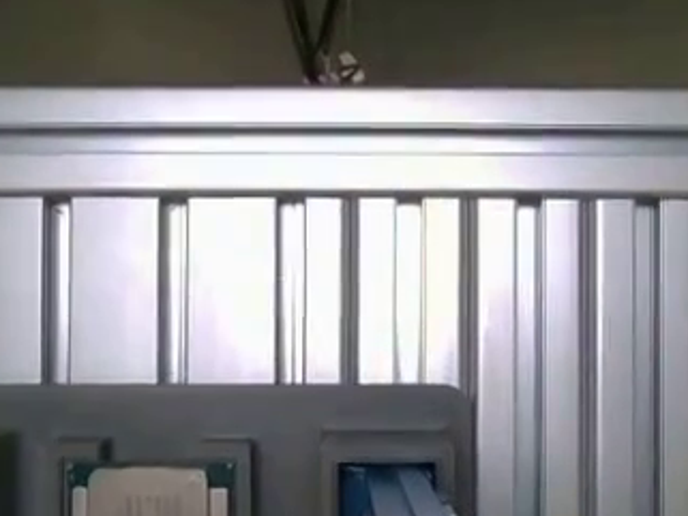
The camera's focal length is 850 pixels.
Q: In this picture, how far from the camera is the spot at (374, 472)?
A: 0.232 m or so.
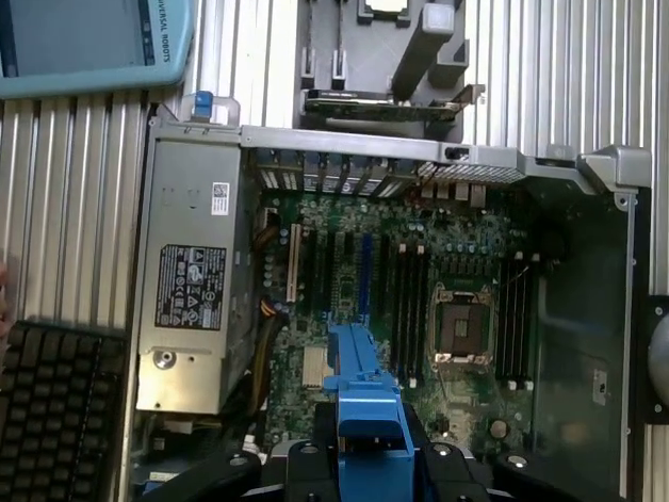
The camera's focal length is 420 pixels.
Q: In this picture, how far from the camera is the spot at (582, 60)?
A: 0.536 m or so.
